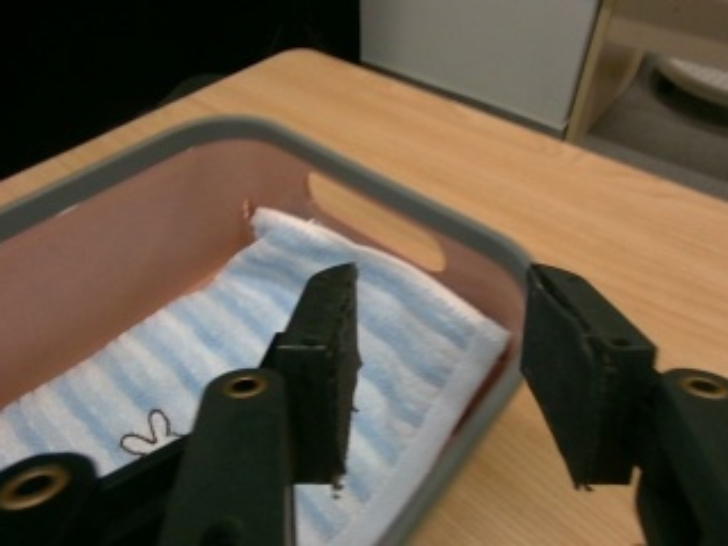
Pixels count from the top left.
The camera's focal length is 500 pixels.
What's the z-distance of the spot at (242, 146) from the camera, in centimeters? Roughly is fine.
Around 25cm.
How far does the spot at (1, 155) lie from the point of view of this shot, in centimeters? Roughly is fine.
Looks like 115cm.
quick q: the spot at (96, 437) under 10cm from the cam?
no
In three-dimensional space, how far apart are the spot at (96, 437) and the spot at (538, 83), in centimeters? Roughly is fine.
approx 134cm
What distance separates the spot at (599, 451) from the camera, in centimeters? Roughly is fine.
Looks like 7cm.
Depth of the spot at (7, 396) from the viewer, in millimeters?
231mm from the camera.
